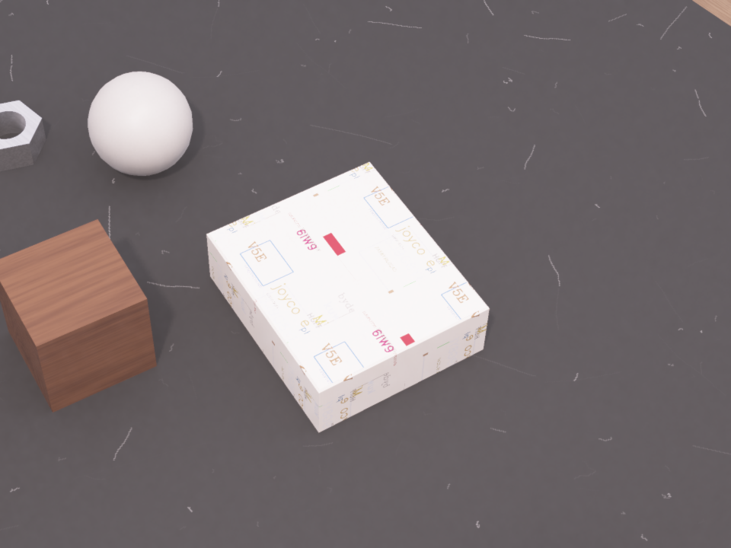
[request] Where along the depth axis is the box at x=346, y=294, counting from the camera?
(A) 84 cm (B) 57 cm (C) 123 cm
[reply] (B) 57 cm
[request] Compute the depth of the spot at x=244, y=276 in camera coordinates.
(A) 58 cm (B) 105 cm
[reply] (A) 58 cm
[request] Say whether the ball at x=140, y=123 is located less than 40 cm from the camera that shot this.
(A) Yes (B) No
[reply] (B) No
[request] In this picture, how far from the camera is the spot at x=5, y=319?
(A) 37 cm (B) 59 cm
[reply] (B) 59 cm
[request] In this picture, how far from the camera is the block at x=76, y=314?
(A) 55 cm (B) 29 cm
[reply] (A) 55 cm
